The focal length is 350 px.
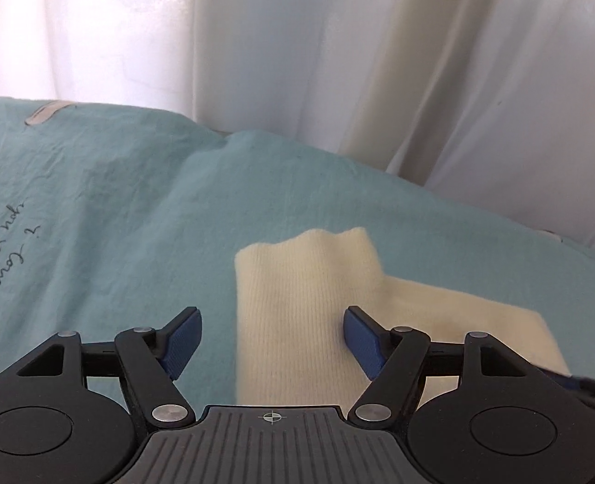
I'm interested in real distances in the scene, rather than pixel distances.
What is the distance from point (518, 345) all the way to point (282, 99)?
31.8 centimetres

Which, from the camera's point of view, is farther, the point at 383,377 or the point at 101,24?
the point at 101,24

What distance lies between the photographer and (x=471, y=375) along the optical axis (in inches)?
2.89

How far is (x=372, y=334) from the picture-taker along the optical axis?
113 millimetres

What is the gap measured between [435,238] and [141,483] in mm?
271

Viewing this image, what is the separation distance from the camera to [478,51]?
28.3cm

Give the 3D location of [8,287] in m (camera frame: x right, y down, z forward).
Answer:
(-0.185, 0.032, 0.163)

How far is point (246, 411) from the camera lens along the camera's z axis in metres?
0.062

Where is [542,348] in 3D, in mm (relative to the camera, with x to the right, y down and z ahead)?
(169, 74, 184)

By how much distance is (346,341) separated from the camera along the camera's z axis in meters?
0.146

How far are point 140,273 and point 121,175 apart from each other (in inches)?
3.98

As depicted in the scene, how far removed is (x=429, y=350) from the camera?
93 mm

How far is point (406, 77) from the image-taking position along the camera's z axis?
28.0cm

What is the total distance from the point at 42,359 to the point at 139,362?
0.098 feet

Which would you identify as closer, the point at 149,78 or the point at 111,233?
the point at 111,233

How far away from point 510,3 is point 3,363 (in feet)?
1.646

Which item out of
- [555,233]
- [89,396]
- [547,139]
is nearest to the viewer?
[89,396]

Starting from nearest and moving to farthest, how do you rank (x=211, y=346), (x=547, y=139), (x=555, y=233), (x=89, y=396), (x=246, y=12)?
(x=89, y=396) → (x=211, y=346) → (x=246, y=12) → (x=547, y=139) → (x=555, y=233)

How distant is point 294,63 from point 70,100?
0.983 feet

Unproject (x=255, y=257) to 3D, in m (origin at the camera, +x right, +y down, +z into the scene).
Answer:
(-0.023, 0.009, 0.192)

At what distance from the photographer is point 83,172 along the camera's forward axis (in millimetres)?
242

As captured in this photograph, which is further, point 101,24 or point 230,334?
point 101,24

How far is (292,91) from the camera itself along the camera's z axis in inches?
13.45
